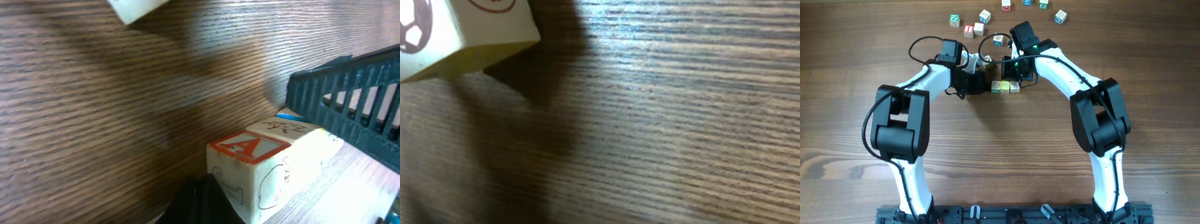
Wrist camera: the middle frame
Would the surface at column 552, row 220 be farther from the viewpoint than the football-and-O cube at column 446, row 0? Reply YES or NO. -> YES
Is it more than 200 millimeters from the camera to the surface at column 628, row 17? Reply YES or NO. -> NO
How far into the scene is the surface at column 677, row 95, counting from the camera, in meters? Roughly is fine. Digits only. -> 0.10
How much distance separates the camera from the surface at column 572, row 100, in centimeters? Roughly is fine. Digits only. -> 12
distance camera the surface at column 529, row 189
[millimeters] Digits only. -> 136
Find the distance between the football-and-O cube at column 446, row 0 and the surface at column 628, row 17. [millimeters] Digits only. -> 44
